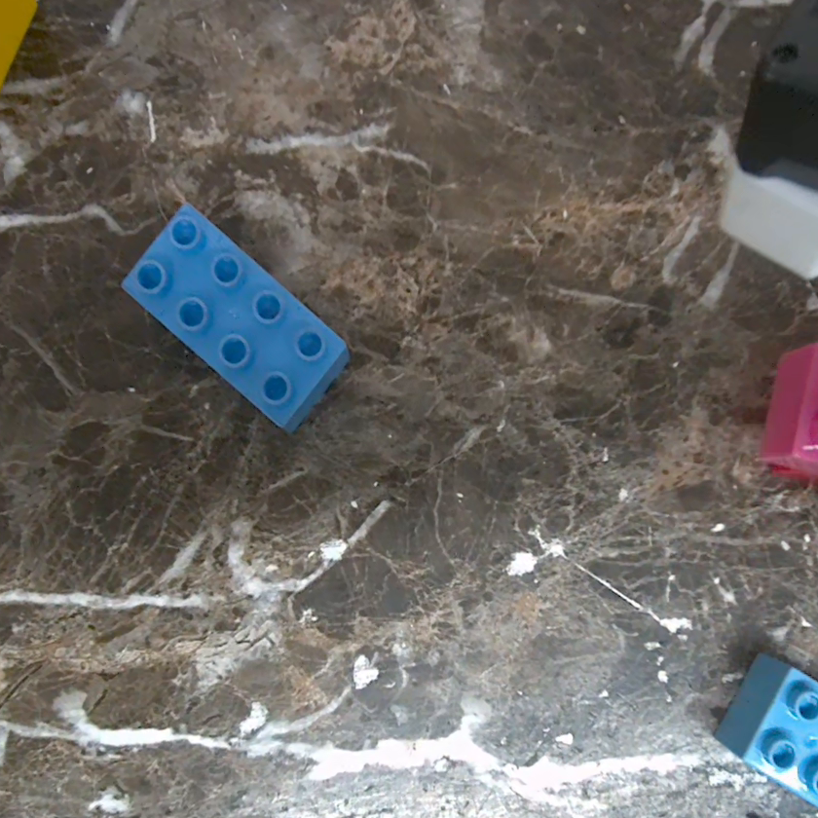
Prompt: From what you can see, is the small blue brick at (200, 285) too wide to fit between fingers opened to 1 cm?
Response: yes

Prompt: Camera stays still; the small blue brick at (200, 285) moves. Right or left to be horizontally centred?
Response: right

